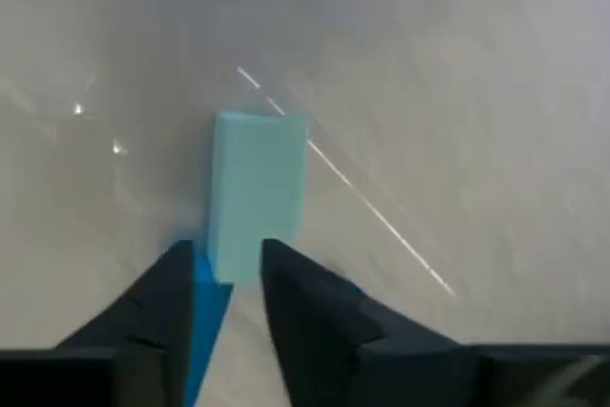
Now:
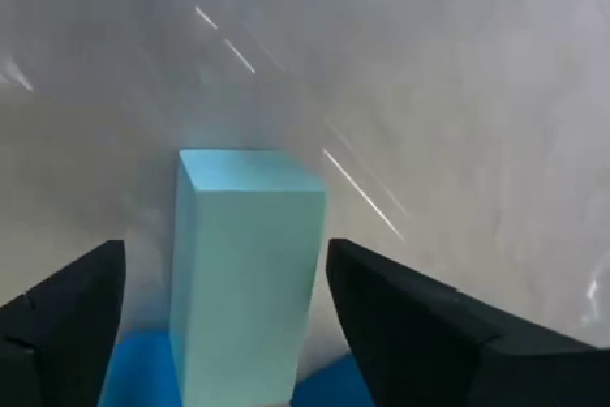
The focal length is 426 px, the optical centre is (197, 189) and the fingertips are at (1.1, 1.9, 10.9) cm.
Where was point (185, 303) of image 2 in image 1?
[218, 202]
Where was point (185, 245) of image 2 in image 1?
[223, 169]
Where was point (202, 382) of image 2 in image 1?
[235, 261]
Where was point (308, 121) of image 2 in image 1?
[304, 97]
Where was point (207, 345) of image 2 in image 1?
[238, 232]
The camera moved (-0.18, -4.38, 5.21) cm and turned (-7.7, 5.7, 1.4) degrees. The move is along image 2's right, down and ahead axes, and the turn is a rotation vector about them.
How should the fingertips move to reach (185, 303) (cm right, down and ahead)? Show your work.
In image 1: (218, 202)
Lens distortion: small
With the camera's turn undone = (218, 202) rotated by (7.7, -5.7, -1.4) degrees = (175, 145)
Parallax in y = 145 - 303 = -158 px
Pixels from centre = 145 - 189 = -44 px
Depth = (focal length * move down - pixels from centre * move ahead) / parallax = (426 * (-4.38) - (-44) * 5.21) / (-158) = (-1865.88 - (-229.24)) / (-158) = -1636.64 / (-158) = 10.4 cm
Right of the camera = (x - centre x) * depth / focal length = (185 - 197) * 10.4 / 426 = -0.3 cm
Down from the camera = (y - centre y) * depth / focal length = (303 - 189) * 10.4 / 426 = 2.8 cm
Offset = (right, down, depth) - fingertips = (-0.3, 2.8, 10.4) - (1.1, 1.9, 10.9) = (-1.4, 0.9, -0.5) cm
Would the fingertips close on that exact spot? yes
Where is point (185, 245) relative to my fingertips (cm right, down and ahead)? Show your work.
In image 1: (223, 169)
Lens distortion: small
With the camera's turn undone = (223, 169) rotated by (7.7, -5.7, -1.4) degrees = (179, 111)
Parallax in y = 111 - 245 = -134 px
Pixels from centre = 111 - 189 = -78 px
Depth = (focal length * move down - pixels from centre * move ahead) / parallax = (426 * (-4.38) - (-78) * 5.21) / (-134) = (-1865.88 - (-406.38)) / (-134) = -1459.5 / (-134) = 10.9 cm
Right of the camera = (x - centre x) * depth / focal length = (185 - 197) * 10.9 / 426 = -0.3 cm
Down from the camera = (y - centre y) * depth / focal length = (245 - 189) * 10.9 / 426 = 1.4 cm
Offset = (right, down, depth) - fingertips = (-0.3, 1.4, 10.9) - (1.1, 1.9, 10.9) = (-1.4, -0.5, 0.0) cm
Would the fingertips close on that exact spot? yes
